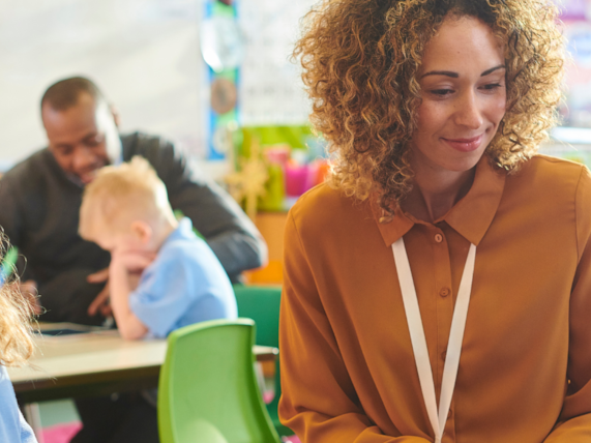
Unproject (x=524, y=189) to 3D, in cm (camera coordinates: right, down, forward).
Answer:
(35, -5, 154)

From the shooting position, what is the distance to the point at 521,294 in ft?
4.87

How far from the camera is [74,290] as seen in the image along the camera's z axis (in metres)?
3.42

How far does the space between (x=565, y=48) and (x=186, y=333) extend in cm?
111

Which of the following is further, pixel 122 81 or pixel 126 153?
pixel 122 81

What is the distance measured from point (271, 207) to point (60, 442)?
2042 mm

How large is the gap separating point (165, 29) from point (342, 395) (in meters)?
4.94

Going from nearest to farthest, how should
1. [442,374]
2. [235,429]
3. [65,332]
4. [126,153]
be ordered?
1. [442,374]
2. [235,429]
3. [65,332]
4. [126,153]

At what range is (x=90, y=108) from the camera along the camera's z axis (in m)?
3.39

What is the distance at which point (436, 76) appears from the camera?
1529 millimetres

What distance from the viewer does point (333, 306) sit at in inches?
60.9

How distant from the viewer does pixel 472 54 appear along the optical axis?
153cm

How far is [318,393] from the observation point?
5.07ft

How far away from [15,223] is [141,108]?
2.62 metres

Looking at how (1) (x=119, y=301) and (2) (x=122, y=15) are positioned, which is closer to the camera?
(1) (x=119, y=301)

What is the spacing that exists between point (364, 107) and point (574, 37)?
6.79 m

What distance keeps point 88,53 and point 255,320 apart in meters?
3.16

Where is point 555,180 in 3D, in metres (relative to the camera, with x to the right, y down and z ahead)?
(0.39, -0.06, 1.54)

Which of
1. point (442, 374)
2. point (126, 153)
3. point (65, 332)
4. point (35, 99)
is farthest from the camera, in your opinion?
point (35, 99)

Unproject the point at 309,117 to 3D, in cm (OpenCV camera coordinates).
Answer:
(3, -18, 176)

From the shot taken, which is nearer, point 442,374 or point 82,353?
point 442,374

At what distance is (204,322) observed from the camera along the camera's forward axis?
2.58 m

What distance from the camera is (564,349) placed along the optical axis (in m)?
1.49
